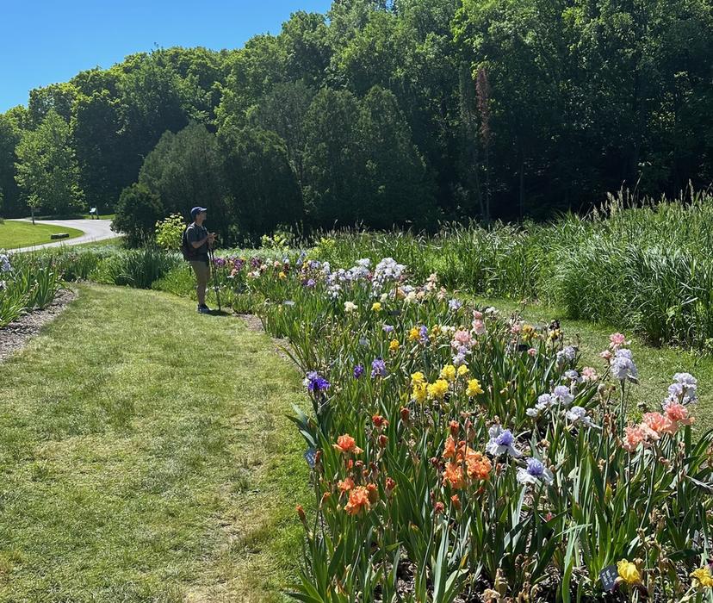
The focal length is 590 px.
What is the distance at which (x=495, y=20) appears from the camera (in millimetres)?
31625

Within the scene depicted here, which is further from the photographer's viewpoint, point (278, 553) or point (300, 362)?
point (300, 362)

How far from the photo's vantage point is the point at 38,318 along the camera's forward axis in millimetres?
7496

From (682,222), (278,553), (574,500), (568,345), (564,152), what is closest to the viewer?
(574,500)

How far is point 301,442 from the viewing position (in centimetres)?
412

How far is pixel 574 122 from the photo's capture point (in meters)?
30.3

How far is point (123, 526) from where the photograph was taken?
313cm

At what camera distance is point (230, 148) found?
26.5m

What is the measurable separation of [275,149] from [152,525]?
24924 mm

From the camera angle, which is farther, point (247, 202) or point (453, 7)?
point (453, 7)

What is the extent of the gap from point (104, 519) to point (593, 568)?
8.09 feet

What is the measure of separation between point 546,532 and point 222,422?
9.27 ft

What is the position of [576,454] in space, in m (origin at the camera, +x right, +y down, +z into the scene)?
(1.02, 0.71, 2.73)

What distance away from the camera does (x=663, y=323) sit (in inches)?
245

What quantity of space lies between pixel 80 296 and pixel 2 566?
7.33 metres

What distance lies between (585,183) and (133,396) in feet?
102

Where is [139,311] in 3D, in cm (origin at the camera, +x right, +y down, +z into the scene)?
(-314, 14, 855)

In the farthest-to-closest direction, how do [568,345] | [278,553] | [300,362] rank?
[300,362], [568,345], [278,553]

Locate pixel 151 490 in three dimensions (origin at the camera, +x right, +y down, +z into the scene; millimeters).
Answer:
(-1213, 1121, 3510)

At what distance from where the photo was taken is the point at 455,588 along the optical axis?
202 cm

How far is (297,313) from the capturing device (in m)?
6.46

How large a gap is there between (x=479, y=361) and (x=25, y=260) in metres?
8.30

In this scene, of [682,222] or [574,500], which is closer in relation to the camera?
[574,500]
